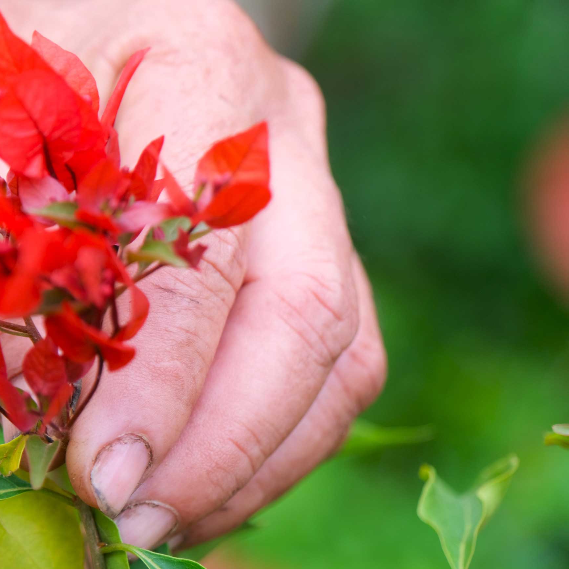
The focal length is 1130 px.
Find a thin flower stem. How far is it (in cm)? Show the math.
Position in the image: (87, 395)
Edges: (67, 432), (104, 361)
Apparent size = sqrt((104 - 67)**2 + (432 - 361)**2) = 80 px
Physical size ~ 1.6 cm
Depth = focal length * physical size / apparent size = 1130 * 1.6 / 80 = 22.6 cm
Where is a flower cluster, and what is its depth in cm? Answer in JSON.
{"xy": [30, 222], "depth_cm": 20.4}
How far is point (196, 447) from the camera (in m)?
0.300
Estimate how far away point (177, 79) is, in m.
0.329
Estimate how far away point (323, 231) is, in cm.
34.1
